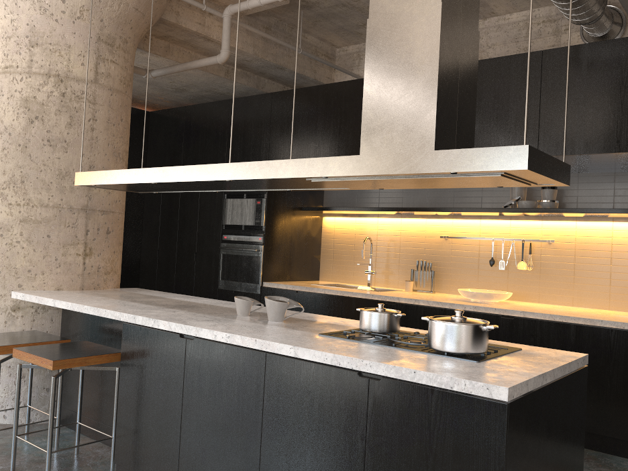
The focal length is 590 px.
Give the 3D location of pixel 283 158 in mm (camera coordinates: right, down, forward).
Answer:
(-325, -825, 6336)

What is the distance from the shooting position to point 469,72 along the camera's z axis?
2720 millimetres

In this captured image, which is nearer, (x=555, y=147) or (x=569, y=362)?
(x=569, y=362)

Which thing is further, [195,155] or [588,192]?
[195,155]

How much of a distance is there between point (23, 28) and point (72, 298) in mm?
2020

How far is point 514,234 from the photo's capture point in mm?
5757

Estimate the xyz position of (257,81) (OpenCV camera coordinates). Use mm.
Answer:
(-654, -1798, 6944)

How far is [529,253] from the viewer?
5658 mm

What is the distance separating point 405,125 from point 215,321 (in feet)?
4.74

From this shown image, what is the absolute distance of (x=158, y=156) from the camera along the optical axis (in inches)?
303

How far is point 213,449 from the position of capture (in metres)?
2.81

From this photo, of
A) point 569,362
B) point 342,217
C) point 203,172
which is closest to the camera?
point 569,362

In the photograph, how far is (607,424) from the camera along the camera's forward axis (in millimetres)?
4246

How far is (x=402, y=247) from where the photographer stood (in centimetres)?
654

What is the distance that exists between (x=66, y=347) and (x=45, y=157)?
5.00 feet

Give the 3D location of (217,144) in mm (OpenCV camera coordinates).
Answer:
(-1139, -1069, 7004)

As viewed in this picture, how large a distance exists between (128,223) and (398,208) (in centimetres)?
360

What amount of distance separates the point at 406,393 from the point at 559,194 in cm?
397

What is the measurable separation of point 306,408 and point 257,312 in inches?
48.5

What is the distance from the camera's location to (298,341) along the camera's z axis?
8.67 ft

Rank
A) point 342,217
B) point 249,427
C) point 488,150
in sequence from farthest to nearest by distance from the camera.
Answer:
point 342,217
point 249,427
point 488,150

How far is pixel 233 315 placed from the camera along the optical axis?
11.3 feet

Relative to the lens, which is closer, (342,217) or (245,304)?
(245,304)
